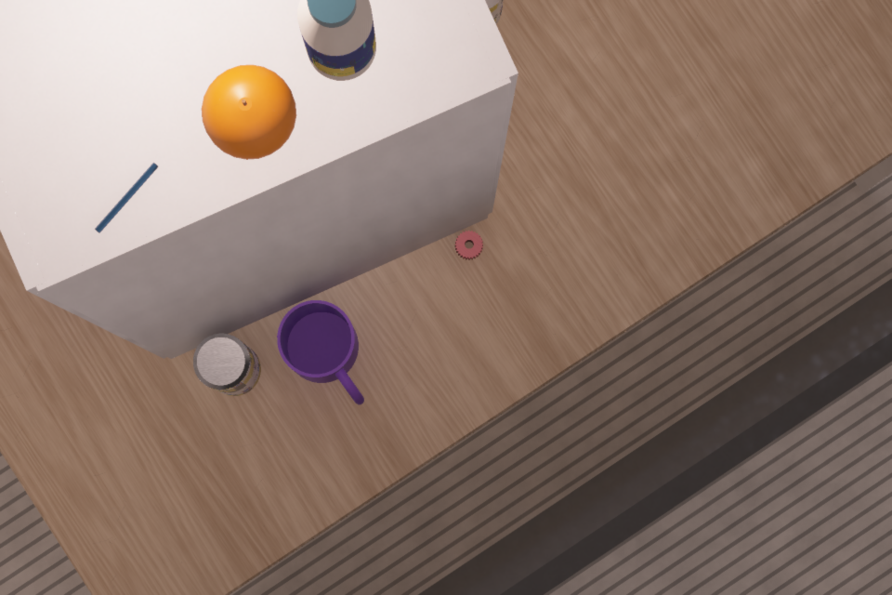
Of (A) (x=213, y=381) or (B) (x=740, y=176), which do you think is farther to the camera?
(B) (x=740, y=176)

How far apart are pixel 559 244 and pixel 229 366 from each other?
369 mm

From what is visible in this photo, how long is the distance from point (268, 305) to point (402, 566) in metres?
0.912

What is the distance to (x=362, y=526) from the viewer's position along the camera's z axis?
2.851 m

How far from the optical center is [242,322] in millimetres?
2050

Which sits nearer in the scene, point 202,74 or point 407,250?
point 202,74

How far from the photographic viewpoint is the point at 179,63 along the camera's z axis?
4.630ft

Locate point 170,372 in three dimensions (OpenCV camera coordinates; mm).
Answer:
(-275, 75, 2089)

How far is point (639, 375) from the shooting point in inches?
113.04

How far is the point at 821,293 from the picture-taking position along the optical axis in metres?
2.883

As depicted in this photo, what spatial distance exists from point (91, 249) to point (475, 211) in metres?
0.666

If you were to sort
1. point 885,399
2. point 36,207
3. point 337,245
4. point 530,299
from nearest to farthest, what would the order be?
point 36,207
point 337,245
point 530,299
point 885,399

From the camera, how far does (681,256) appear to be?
210.1cm

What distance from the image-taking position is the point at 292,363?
207.0 cm

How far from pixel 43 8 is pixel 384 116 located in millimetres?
242

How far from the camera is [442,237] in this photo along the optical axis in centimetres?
209.6

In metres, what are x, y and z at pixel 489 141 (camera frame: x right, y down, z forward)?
(0.034, -0.121, 1.623)
